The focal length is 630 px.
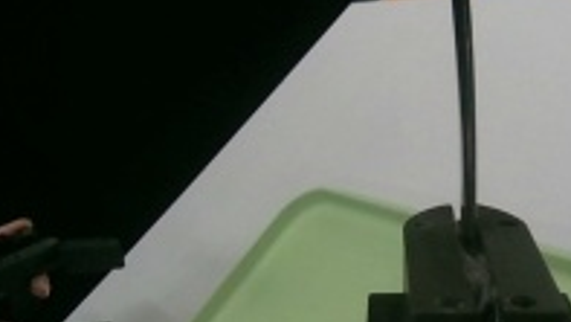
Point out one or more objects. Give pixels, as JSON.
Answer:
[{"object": "dark handle", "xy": [462, 62]}]

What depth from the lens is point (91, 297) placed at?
613mm

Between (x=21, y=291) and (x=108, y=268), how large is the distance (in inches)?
2.14

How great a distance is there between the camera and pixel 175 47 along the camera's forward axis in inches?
47.77

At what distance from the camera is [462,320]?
2.98 inches

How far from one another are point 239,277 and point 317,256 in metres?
0.07

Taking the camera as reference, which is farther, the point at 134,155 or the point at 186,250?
the point at 134,155

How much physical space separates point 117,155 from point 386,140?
2.607ft

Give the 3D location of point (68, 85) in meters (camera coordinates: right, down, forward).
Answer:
(-0.346, -0.119, 1.131)

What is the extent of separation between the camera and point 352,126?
526 mm

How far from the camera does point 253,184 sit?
1.859 feet

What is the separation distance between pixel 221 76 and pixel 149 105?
0.15m

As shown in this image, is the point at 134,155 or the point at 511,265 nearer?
the point at 511,265

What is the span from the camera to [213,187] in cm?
61.7

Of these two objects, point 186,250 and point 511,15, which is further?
point 186,250

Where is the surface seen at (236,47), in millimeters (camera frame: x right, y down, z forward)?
(-87, -213, 1274)

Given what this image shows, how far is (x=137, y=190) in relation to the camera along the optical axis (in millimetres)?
1210

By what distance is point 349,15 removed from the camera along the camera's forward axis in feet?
2.26
